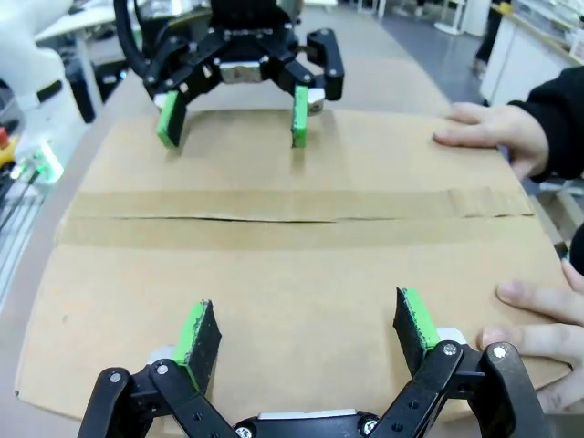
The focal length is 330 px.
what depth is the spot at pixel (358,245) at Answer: About 20.0 cm.
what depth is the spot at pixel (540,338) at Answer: About 14.6 cm.
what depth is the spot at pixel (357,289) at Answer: About 16.7 cm.
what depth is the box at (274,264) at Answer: About 19.0 cm.
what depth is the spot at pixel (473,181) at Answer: About 23.6 cm.
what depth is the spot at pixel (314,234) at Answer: About 20.5 cm.
